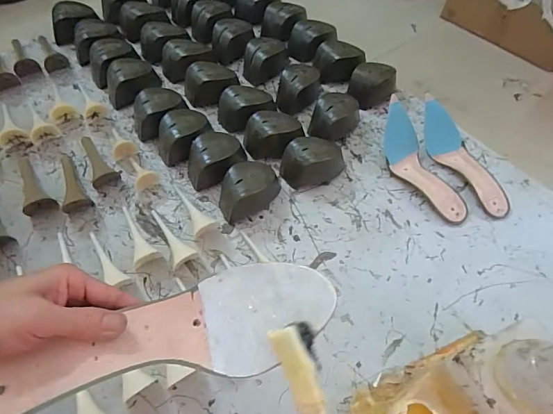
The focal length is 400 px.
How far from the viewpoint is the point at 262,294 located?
32.1 centimetres

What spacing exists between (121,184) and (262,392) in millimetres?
412

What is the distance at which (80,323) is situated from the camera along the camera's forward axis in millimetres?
289

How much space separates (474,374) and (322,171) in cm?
37.0

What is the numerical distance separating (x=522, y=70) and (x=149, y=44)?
32.49 inches

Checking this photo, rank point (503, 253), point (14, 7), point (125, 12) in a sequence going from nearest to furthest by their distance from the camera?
point (503, 253)
point (125, 12)
point (14, 7)

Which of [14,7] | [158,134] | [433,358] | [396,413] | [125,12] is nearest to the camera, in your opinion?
[396,413]

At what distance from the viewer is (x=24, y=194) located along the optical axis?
67.9 centimetres

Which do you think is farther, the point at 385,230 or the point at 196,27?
the point at 196,27

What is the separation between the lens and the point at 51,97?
32.14 inches

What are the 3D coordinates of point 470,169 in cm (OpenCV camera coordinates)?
(34.7, -6.6, 72.0)

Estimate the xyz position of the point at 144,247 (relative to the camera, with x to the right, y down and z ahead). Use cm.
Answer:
(-20.4, 6.3, 62.5)

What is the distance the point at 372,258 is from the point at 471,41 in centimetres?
65.6

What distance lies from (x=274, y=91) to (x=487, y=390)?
66.6 centimetres

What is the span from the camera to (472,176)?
710 millimetres

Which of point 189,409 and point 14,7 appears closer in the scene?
point 189,409

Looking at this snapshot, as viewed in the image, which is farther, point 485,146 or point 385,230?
point 485,146

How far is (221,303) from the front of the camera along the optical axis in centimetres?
33.4

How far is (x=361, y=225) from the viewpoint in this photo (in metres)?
0.657

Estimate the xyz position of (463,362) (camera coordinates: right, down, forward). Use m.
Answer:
(0.194, 0.162, 0.418)

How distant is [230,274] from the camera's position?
0.337 meters

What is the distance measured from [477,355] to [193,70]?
2.169ft

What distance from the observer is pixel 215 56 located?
87.1cm
